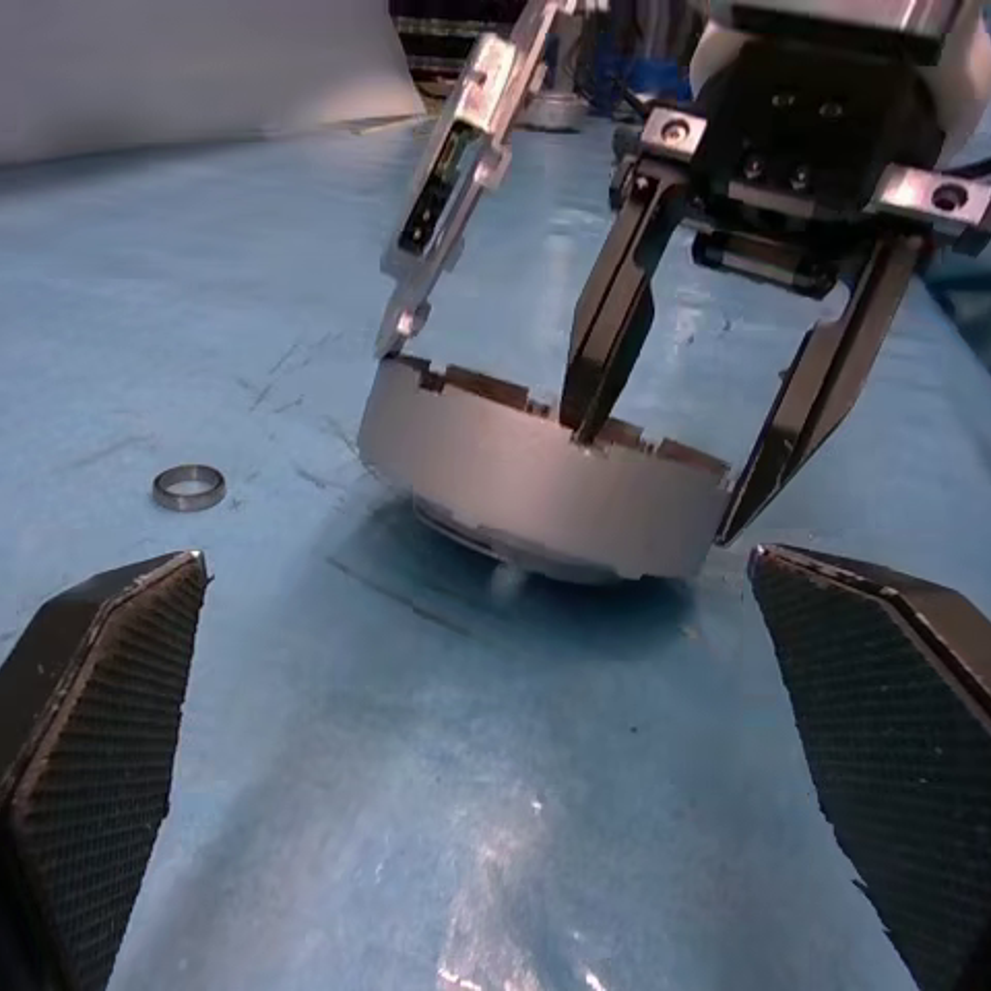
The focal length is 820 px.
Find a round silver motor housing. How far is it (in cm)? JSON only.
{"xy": [622, 506], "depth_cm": 17.6}
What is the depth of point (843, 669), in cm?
8.3
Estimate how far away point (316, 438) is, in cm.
27.2
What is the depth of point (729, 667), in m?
0.186
